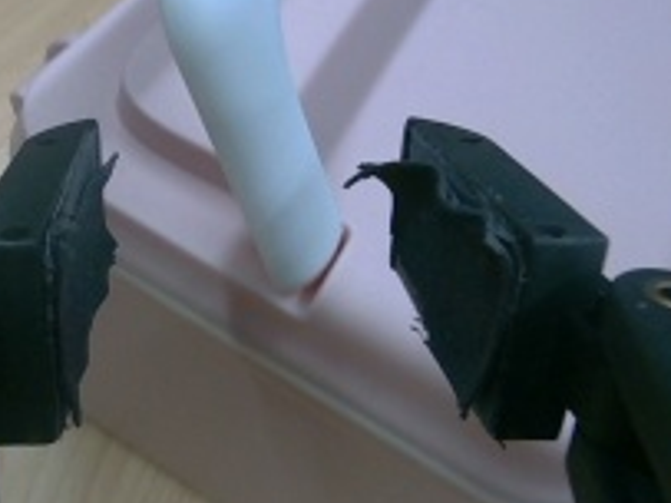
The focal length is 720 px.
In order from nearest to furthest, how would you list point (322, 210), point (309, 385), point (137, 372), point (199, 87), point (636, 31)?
point (199, 87)
point (322, 210)
point (309, 385)
point (137, 372)
point (636, 31)

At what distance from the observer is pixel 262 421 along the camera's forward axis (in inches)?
7.50

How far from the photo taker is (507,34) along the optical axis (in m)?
0.219

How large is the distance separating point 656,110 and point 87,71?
15.8 cm

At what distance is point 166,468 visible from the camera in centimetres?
25.8

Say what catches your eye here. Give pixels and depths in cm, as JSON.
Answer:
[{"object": "handle", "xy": [282, 190], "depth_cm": 13.2}]

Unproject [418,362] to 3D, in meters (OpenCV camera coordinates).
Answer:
(0.016, 0.022, 0.153)

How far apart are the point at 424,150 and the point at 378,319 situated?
53 mm

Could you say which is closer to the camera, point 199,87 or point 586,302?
point 586,302

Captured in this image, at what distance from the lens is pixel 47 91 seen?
0.169 meters

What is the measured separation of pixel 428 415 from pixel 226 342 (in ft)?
0.150

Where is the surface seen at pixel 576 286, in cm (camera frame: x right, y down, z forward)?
(2.6, 0.4, 8.6)

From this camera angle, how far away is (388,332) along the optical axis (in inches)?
5.98

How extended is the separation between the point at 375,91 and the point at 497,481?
3.82 inches

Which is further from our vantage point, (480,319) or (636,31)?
(636,31)

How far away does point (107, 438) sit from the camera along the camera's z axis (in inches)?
10.29

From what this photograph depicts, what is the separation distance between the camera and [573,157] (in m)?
0.199

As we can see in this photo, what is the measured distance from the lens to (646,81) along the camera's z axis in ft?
0.738
